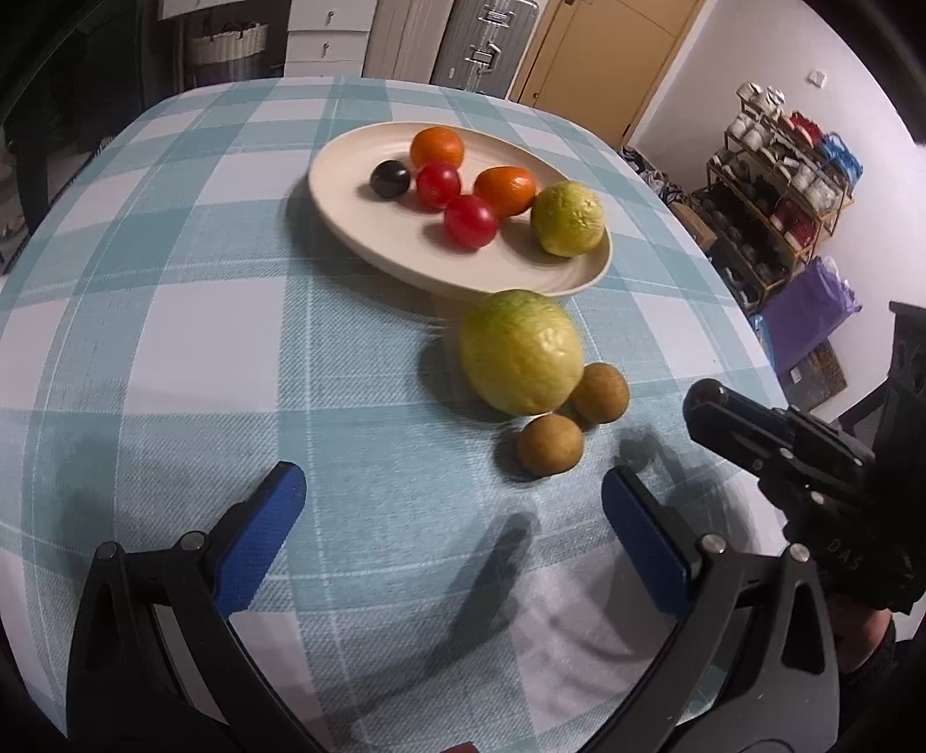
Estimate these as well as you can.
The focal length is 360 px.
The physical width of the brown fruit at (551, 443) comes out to 3.0 centimeters.
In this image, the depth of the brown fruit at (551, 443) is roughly 14.8 centimeters.
